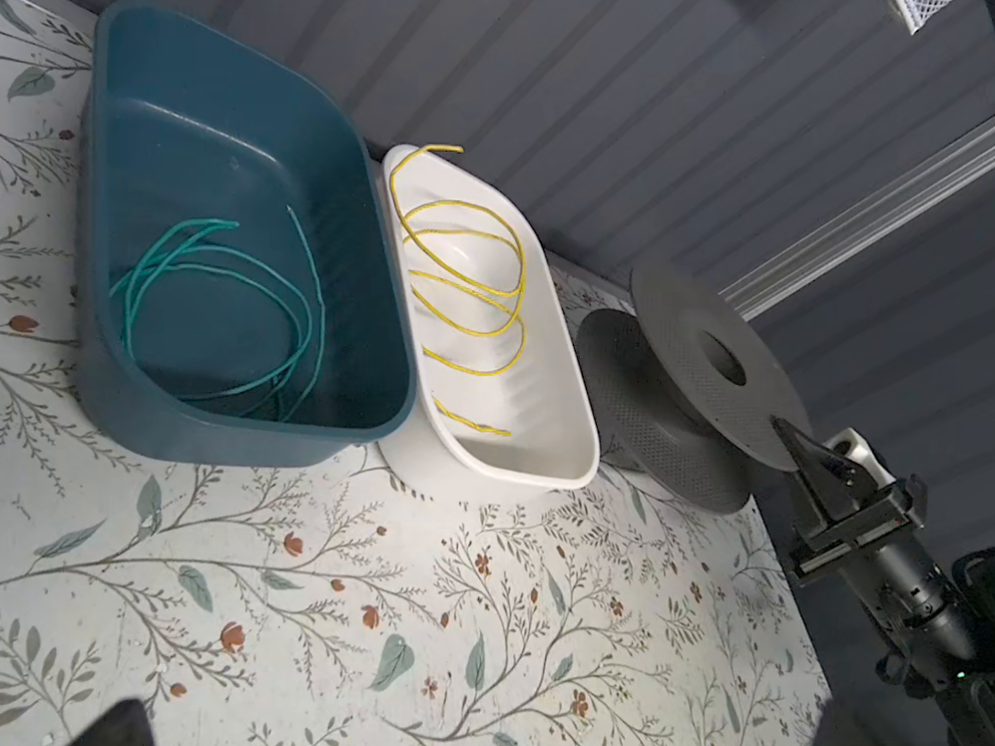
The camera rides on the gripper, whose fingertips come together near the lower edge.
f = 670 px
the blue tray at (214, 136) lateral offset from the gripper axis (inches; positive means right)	-6.7
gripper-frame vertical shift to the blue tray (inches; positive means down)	-0.3
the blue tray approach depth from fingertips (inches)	15.3
